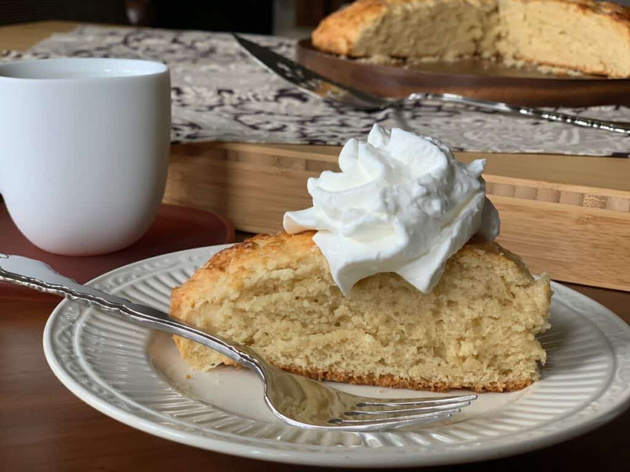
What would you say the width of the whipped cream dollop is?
0.066 m

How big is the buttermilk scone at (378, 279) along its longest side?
0.127 m

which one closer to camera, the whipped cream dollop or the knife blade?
the whipped cream dollop

